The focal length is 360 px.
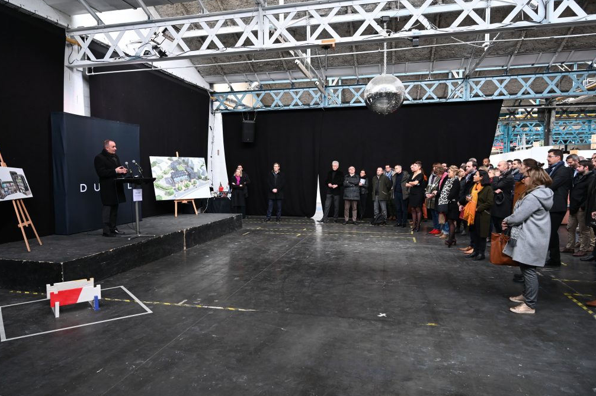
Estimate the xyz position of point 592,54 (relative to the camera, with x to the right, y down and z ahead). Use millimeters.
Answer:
(6317, -3079, 7852)

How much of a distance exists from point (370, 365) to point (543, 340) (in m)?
1.33

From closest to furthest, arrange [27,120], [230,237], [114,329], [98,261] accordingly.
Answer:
[114,329] → [98,261] → [27,120] → [230,237]

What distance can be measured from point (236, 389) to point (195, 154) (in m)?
8.02

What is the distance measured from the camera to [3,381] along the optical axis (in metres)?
2.06

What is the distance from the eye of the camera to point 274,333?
2.69m

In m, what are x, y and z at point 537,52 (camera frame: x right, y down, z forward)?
(5.25, -3.19, 8.03)

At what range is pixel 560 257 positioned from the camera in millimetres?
4836

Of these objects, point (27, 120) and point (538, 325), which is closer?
point (538, 325)

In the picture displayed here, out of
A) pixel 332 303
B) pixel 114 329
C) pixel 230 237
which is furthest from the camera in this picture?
pixel 230 237

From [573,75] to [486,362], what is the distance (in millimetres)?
8569

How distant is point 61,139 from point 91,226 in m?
1.35

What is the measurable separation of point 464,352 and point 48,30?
657cm

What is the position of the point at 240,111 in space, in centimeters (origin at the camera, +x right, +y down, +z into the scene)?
(-162, -242, 1019)

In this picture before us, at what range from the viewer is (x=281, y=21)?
5.26 m

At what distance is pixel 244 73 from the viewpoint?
9.47 metres

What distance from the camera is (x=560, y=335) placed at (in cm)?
267

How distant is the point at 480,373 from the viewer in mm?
2145

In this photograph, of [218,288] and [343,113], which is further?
[343,113]

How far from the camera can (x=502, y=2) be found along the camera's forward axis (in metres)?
4.53

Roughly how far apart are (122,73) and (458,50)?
7018 mm

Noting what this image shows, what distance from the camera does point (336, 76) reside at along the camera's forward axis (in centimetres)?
929
